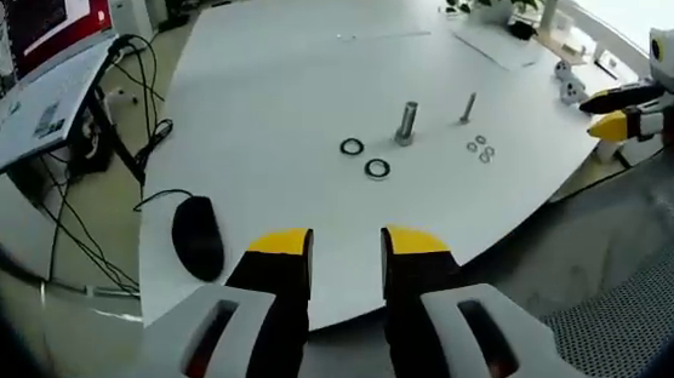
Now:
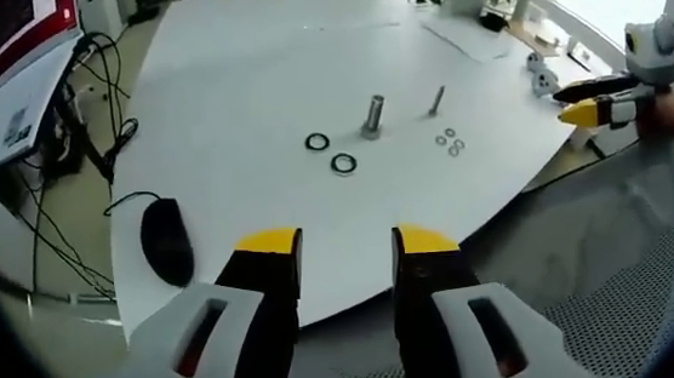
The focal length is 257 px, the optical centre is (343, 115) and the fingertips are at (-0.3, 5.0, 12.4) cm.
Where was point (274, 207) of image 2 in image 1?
[308, 210]
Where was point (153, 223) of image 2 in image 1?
[185, 220]
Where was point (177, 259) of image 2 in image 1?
[209, 257]
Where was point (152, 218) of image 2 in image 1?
[184, 215]
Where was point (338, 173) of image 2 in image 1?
[372, 178]
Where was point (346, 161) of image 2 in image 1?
[380, 166]
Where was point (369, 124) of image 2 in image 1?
[402, 130]
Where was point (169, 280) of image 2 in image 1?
[201, 276]
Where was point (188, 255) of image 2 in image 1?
[219, 252]
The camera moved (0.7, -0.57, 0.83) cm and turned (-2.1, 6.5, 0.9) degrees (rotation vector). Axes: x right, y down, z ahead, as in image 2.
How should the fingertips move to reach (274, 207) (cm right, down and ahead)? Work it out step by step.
Same point in image 1: (308, 210)
Lens distortion: small
Corrected for the turn = (308, 210) rotated by (2.1, -6.5, -0.9) degrees = (280, 202)
Shift in x = 280 − 274 = 6 px, too small to triangulate
Depth by eye ≈ 28.7 cm
Right of the camera ≈ -8.3 cm
Down from the camera ≈ 11.1 cm
From the fingertips = (right, down, depth) − fingertips = (-8.3, 11.1, 28.7) − (-0.3, 5.0, 12.4) = (-8.0, 6.1, 16.3) cm
If I closed now, would that point be between the fingertips? no
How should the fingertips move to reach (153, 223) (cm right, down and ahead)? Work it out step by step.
Same point in image 1: (185, 220)
Lens distortion: too large to triangulate
Depth by eye ≈ 22.3 cm
Right of the camera ≈ -22.6 cm
Down from the camera ≈ 12.9 cm
From the fingertips = (right, down, depth) − fingertips = (-22.6, 12.9, 22.3) − (-0.3, 5.0, 12.4) = (-22.3, 7.9, 9.9) cm
If I closed now, would that point be between the fingertips? no
